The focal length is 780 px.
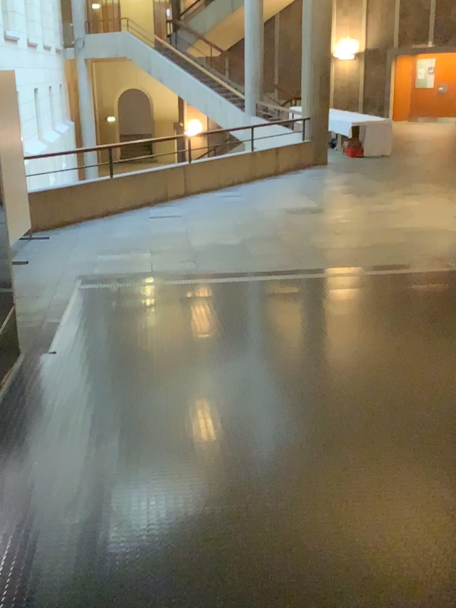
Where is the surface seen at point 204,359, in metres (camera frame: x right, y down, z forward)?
(-0.14, 0.34, 4.65)

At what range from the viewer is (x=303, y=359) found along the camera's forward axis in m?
4.59

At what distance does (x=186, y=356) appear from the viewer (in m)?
4.70

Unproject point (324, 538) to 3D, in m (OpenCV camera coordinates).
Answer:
(0.33, 0.81, 2.69)

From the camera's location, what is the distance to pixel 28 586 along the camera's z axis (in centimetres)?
243

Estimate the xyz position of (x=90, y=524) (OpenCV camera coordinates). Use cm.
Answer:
(-50, 81, 283)

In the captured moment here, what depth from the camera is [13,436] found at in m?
3.64

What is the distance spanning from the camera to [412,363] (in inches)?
174

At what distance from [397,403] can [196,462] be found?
114 centimetres

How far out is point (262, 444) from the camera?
352cm

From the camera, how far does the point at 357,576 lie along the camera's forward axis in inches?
97.6

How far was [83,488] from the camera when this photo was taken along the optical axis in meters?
3.12

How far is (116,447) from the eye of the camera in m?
3.50
